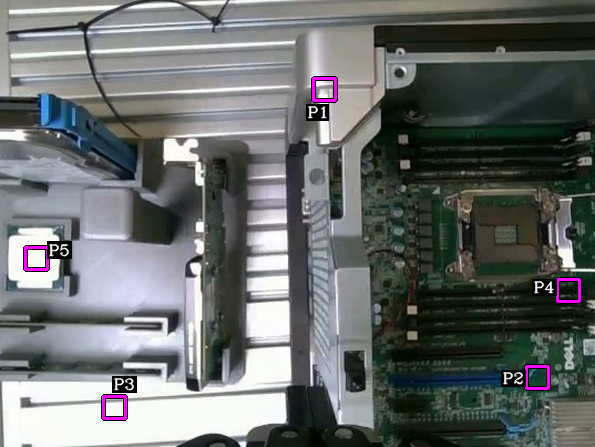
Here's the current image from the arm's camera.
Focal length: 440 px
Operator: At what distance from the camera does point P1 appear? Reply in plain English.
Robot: Depth: 8.6 inches.
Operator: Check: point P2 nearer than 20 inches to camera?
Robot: Yes
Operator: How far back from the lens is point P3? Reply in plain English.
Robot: About 14.3 inches from the camera.
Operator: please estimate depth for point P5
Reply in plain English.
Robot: I'd say 13.5 inches.
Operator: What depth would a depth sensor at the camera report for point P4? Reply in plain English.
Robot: The depth is 14.5 inches.
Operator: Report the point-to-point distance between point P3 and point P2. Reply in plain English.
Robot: Estimated: 14.1 inches.
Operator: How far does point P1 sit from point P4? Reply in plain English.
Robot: That's roughly 11.3 inches.
